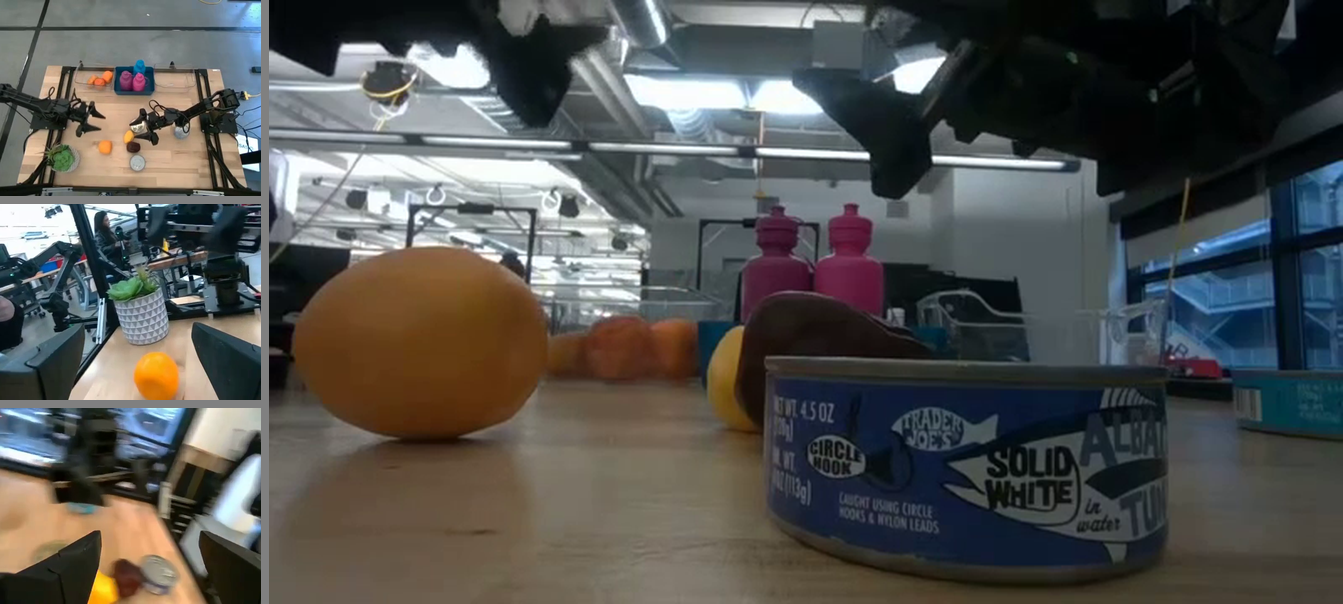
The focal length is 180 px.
- Estimate depth: the plant pot at [144, 314]. (Unit: millimeters) No need to be exact. Answer in JSON.
- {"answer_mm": 426}
- How far do the fingertips need to slide left or right to match up with the plant pot at [144, 314]? (Unit: millimeters) No need to be exact. Answer in JSON. Positive means right.
- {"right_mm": 37}
